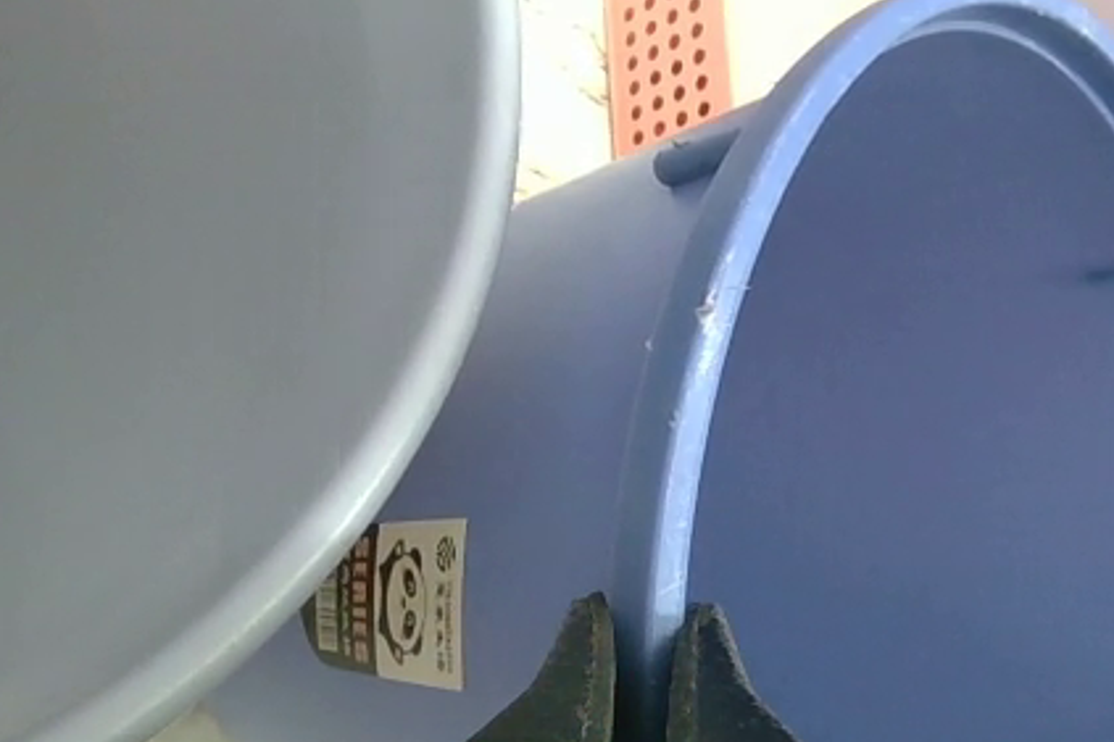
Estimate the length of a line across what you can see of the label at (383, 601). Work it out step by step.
Actual span ≈ 3.1 cm
Opposite edges: (382, 678), (385, 523)
Apparent span = √((385 − 382)² + (678 − 523)²) = 155 px
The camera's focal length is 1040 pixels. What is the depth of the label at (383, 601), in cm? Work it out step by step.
Distance = focal length × actual span ÷ apparent span = 1040 × 3.1 ÷ 155 = 20.8 cm
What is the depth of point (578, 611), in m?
0.136
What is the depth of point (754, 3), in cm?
56.1
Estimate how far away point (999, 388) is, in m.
0.304
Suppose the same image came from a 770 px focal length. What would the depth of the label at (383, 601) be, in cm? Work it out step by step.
Distance = focal length × actual span ÷ apparent span = 770 × 3.1 ÷ 155 = 15.4 cm
